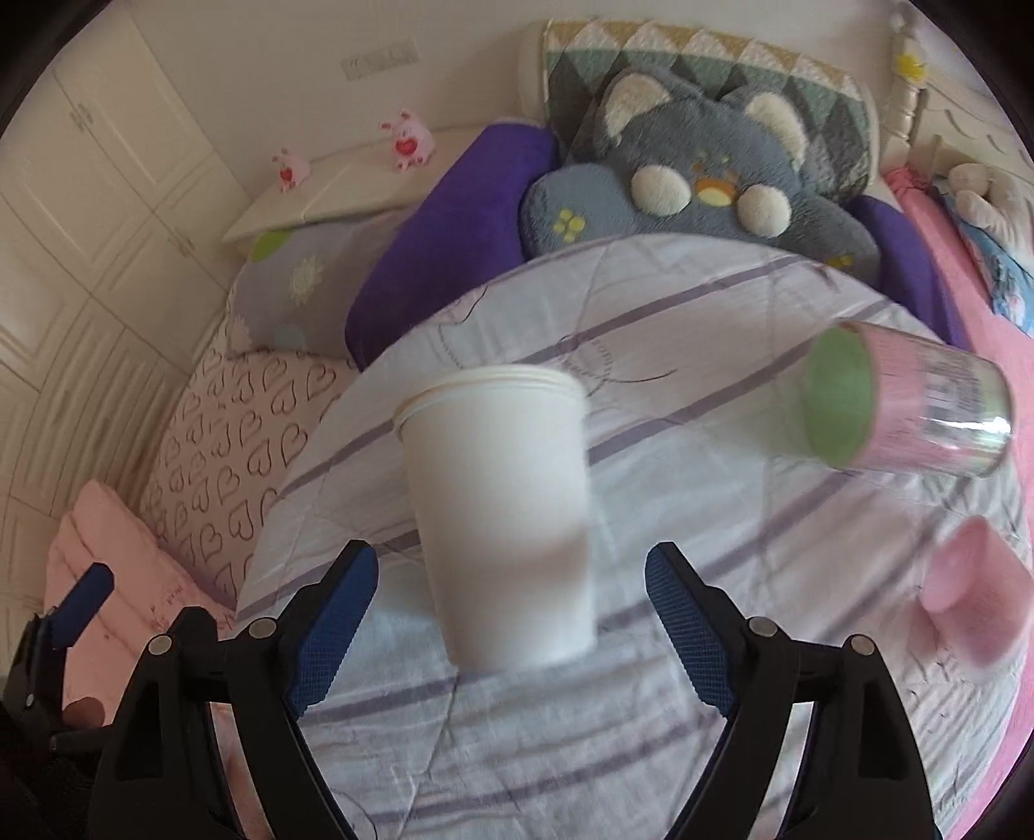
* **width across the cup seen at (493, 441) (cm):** 6
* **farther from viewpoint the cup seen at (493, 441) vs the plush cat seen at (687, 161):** plush cat
